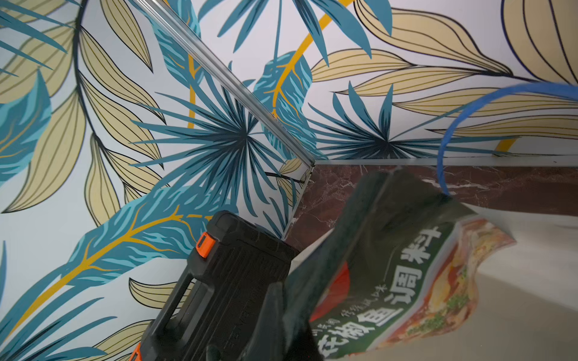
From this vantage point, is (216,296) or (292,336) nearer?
(292,336)

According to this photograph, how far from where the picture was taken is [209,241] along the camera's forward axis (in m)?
0.41

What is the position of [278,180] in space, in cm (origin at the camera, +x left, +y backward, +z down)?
(2.0, -72.6, 0.8)

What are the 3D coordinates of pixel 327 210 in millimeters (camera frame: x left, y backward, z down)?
(-131, -608, 92)

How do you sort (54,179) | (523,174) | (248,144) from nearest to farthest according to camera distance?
1. (523,174)
2. (54,179)
3. (248,144)

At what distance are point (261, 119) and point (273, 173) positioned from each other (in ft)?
0.57

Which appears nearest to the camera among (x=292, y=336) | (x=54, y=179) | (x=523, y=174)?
(x=292, y=336)

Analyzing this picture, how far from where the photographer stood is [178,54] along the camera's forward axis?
0.51 metres

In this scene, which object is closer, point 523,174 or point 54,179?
point 523,174

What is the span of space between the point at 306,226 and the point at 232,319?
30.0 centimetres

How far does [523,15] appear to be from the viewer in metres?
0.24

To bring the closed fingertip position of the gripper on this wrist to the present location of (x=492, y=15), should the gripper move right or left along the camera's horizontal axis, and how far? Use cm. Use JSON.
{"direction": "right", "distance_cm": 25.9}

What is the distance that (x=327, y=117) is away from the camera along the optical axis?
549mm

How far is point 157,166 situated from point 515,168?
737mm

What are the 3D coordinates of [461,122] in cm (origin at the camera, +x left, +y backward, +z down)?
(-33.8, -38.5, -9.8)

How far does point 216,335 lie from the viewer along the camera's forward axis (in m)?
0.42

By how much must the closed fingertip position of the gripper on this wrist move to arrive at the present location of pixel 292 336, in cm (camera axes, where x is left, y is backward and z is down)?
(-0.2, 3.2, -0.4)

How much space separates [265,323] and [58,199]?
53.3cm

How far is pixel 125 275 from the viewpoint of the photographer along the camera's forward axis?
46.1 cm

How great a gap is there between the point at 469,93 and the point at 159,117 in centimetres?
62.7

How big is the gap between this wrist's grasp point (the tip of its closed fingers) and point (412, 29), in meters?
0.38

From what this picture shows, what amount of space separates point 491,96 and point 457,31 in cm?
12.4

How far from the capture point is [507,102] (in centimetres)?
32.3

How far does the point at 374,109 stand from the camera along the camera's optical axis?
0.45 metres

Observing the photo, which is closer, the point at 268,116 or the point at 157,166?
the point at 157,166

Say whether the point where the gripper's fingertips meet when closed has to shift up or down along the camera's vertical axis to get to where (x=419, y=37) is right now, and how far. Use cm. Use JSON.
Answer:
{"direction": "up", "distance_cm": 24.8}

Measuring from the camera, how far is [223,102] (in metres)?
0.59
